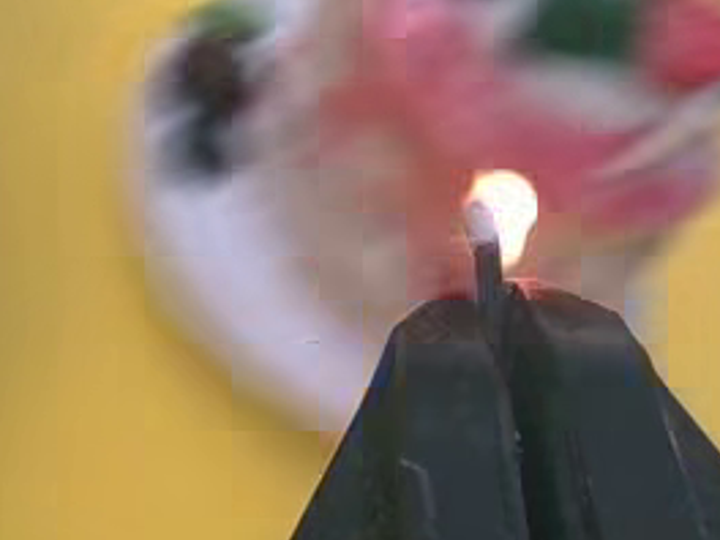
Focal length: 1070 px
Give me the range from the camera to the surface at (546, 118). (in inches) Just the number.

7.0

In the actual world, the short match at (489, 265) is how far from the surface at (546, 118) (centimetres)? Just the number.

8.3

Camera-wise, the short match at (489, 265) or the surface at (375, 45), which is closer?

short match at (489, 265)

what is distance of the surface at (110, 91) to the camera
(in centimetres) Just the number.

22.1

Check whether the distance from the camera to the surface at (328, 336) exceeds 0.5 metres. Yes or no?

no

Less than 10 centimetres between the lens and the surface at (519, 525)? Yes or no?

yes

